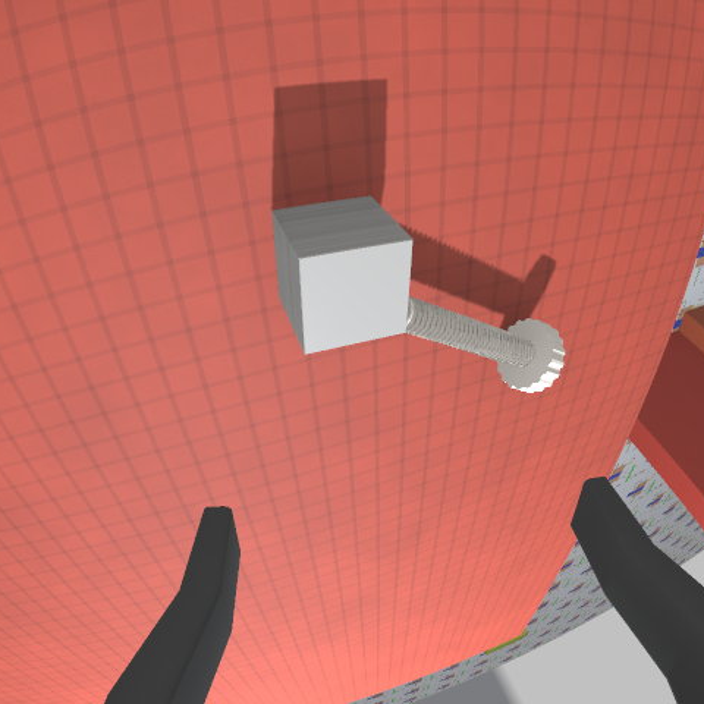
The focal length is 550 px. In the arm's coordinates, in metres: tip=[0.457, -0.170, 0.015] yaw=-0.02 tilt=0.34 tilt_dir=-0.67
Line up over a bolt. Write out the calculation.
Bolt: at (474, 336)
Spot straight below the gripper: (309, 316)
Error right in the image ≈ 0.081 m
Error up in the image ≈ -0.041 m
Image right, in the arm's axes = (cos(yaw), sin(yaw)) = (cos(-0.02), sin(-0.02)) = (1.000, -0.020)
Image up, in the arm's axes = (-sin(yaw), cos(yaw)) = (0.020, 1.000)
Move = error right * image right + error up * image up = 0.081 * (1.000, -0.020) + (-0.041) * (0.020, 1.000) = (0.080, -0.043) m
Target = tip + move = (0.457, -0.170) + (0.080, -0.043) = (0.537, -0.213) m
Distance to move = sqrt(0.080^2 + (-0.043)^2) = 0.091 m
Lined up already (within 0.02 m)? 0.091 >= 0.02, so no
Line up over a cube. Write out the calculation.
Cube: at (342, 272)
Spot straight below the gripper: (309, 316)
Error right in the image ≈ 0.013 m
Error up in the image ≈ 0.015 m
Image right, in the arm's axes = (cos(yaw), sin(yaw)) = (cos(-0.02), sin(-0.02)) = (1.000, -0.020)
Image up, in the arm's axes = (-sin(yaw), cos(yaw)) = (0.020, 1.000)
Move = error right * image right + error up * image up = 0.013 * (1.000, -0.020) + 0.015 * (0.020, 1.000) = (0.013, 0.015) m
Target = tip + move = (0.457, -0.170) + (0.013, 0.015) = (0.470, -0.155) m
Distance to move = sqrt(0.013^2 + 0.015^2) = 0.01985 m
Lined up already (within 0.02 m)? 0.01985 < 0.02, so yes
